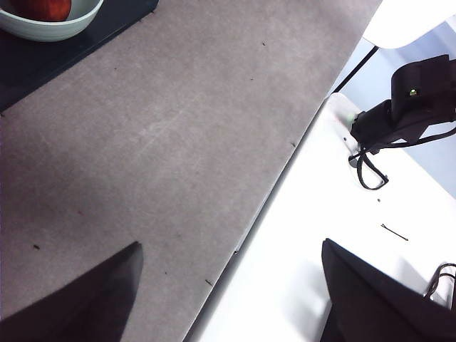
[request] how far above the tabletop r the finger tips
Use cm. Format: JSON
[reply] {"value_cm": 20.8}
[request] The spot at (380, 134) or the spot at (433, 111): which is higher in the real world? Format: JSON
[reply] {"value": "spot at (433, 111)"}
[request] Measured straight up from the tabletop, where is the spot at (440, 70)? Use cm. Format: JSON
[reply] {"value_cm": 15.7}
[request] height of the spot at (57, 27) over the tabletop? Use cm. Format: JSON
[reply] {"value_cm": 4.8}
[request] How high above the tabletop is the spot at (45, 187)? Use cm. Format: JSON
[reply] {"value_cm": 0.0}
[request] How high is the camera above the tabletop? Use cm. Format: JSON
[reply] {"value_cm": 31.9}
